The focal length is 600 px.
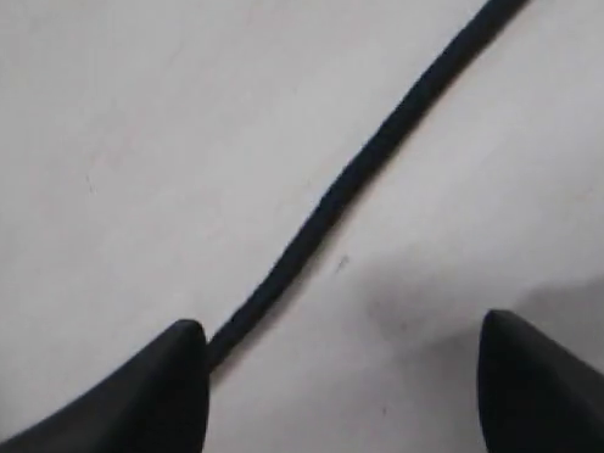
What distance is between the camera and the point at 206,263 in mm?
180

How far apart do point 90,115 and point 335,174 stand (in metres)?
0.09

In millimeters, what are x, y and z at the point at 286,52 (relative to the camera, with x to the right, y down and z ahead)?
(-4, -48, 167)

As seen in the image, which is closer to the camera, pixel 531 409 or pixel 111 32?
pixel 531 409

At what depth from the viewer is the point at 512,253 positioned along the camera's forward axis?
0.14 metres

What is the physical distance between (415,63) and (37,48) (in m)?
0.13

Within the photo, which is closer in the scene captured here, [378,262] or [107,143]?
[378,262]

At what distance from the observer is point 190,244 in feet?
0.60

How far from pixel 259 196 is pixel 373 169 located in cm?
3.5

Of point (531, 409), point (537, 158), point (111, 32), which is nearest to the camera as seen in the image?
point (531, 409)

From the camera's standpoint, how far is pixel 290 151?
167mm

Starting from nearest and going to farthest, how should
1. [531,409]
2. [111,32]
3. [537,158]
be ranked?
[531,409]
[537,158]
[111,32]

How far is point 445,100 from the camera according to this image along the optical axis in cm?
14.8

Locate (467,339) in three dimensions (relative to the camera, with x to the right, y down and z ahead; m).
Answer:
(0.040, 0.028, 0.147)

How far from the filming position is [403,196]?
0.502ft

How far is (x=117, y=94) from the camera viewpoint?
0.19m

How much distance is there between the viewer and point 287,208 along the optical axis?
16.8 cm

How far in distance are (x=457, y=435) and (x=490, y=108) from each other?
0.263 feet

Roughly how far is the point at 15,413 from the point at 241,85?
142 mm

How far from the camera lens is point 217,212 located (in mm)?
178

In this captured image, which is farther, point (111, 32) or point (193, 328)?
point (111, 32)

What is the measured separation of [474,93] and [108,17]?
0.393 ft

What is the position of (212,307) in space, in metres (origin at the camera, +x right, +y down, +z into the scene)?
(-0.027, 0.024, 0.180)
